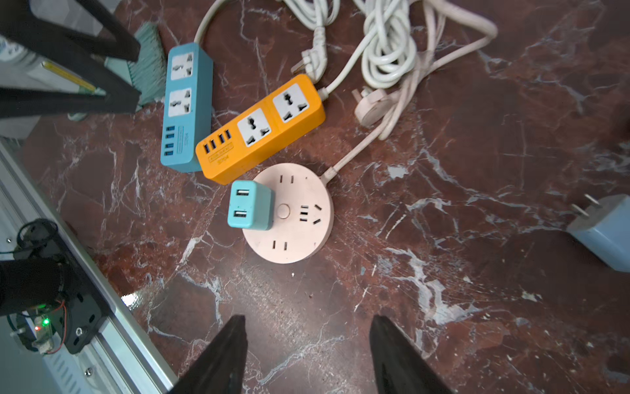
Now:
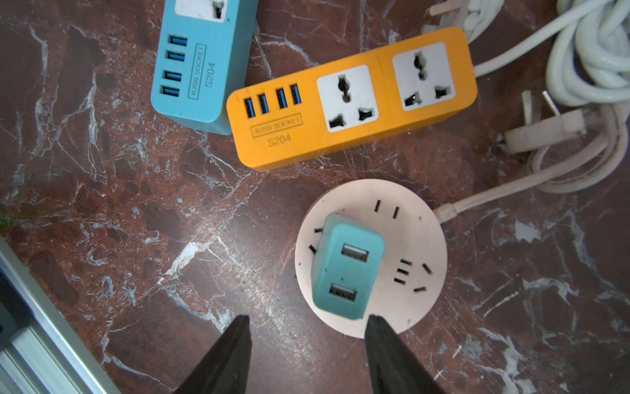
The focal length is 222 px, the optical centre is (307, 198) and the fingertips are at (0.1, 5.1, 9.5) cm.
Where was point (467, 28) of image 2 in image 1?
[308, 72]
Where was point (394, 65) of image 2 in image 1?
[274, 103]
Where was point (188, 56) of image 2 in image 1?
[176, 134]
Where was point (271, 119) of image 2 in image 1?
[217, 150]
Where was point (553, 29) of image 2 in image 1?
[356, 54]
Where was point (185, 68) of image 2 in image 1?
[175, 140]
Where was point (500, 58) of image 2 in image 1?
[337, 78]
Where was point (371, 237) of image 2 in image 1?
[250, 183]
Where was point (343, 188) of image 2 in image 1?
[259, 175]
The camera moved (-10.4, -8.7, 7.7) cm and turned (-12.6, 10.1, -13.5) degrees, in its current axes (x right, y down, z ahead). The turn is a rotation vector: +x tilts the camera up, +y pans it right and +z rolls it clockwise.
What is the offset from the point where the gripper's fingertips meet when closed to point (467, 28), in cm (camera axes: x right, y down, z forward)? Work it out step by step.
Same point in image 1: (308, 72)
Lens distortion: small
Without the rotation = (308, 72) rotated by (12.6, -10.1, 13.5) degrees = (307, -4)
Disparity in x = 307 − 467 = -160 px
Pixels from centre = 307 − 307 = 0 px
Depth = (focal length × move right − pixels from centre × move ahead) / disparity = (222 × (-10.4) − 0 × 7.7) / (-160) = (-2308.8 − 0) / (-160) = -2308.8 / (-160) = 14.4 cm
Right of the camera ≈ 10.4 cm
Down from the camera ≈ -10.3 cm
Offset = (right, down, depth) − fingertips = (10.4, -10.3, 14.4) − (0.1, 5.1, 9.5) = (10.3, -15.4, 4.9) cm
Between the fingers? no
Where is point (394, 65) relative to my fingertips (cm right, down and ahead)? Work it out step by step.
Same point in image 1: (274, 103)
Lens distortion: small
Without the rotation = (274, 103) rotated by (12.6, -10.1, 13.5) degrees = (259, 22)
Disparity in x = 259 − 394 = -135 px
Pixels from centre = 259 − 307 = -48 px
Depth = (focal length × move right − pixels from centre × move ahead) / disparity = (222 × (-10.4) − (-48) × 7.7) / (-135) = (-2308.8 − (-369.6)) / (-135) = -1939.2 / (-135) = 14.4 cm
Right of the camera ≈ 5.7 cm
Down from the camera ≈ -8.1 cm
Offset = (right, down, depth) − fingertips = (5.7, -8.1, 14.4) − (0.1, 5.1, 9.5) = (5.6, -13.2, 4.9) cm
Between the fingers? no
